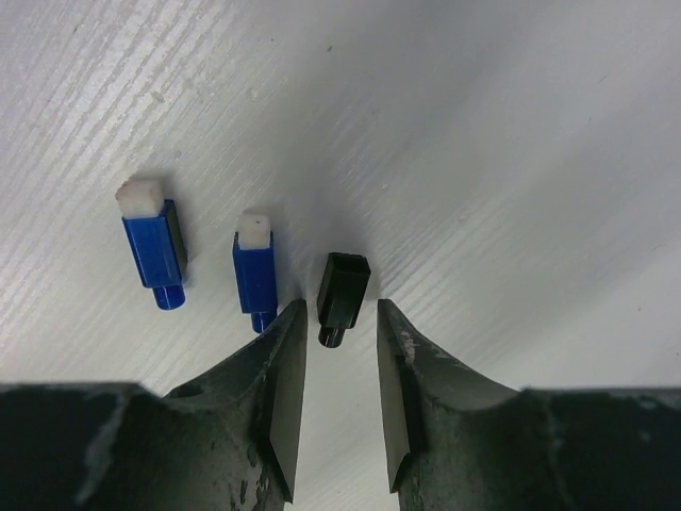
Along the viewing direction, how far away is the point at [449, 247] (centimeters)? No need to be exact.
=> 15 centimeters
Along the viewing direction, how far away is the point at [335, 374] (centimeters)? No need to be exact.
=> 17 centimeters
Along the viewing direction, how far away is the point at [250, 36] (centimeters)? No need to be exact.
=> 10 centimeters
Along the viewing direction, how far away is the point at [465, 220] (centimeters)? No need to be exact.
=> 14 centimeters
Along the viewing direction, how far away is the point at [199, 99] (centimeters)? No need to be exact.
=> 11 centimeters
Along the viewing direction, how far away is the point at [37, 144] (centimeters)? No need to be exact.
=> 11 centimeters
